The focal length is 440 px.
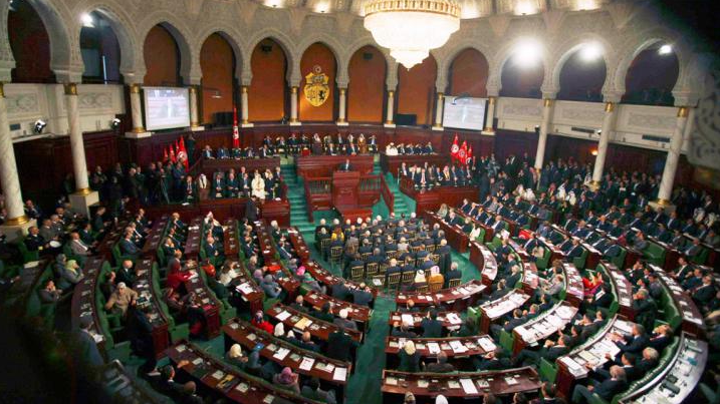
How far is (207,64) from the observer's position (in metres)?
22.0

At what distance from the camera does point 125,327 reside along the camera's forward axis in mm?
8848

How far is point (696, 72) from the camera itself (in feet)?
3.38

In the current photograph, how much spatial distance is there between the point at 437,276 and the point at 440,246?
3038 mm

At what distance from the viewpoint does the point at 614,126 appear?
63.9 ft

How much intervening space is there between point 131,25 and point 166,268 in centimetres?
1006

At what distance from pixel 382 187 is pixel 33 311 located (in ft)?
65.4

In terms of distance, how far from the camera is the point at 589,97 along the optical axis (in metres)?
21.2

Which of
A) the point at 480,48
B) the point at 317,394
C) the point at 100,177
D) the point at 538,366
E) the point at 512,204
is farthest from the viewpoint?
the point at 480,48

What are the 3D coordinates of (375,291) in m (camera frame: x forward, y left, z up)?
(11.59, -0.39, -2.33)

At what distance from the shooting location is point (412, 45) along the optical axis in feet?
37.1

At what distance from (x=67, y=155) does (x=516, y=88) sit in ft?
70.3

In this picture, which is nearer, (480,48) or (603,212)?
(603,212)

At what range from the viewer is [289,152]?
75.5 feet

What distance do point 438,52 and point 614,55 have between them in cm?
875

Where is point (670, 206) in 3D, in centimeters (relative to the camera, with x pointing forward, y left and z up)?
(1641, -1142, -15)

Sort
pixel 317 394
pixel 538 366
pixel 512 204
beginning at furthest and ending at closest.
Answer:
pixel 512 204
pixel 538 366
pixel 317 394

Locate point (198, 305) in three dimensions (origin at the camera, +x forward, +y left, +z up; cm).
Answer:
(972, 355, -227)

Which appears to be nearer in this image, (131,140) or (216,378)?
(216,378)

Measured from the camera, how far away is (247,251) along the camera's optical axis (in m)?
13.7

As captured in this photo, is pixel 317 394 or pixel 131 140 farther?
pixel 131 140

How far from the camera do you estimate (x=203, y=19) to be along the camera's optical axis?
1968 centimetres

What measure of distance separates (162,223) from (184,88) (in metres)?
7.85
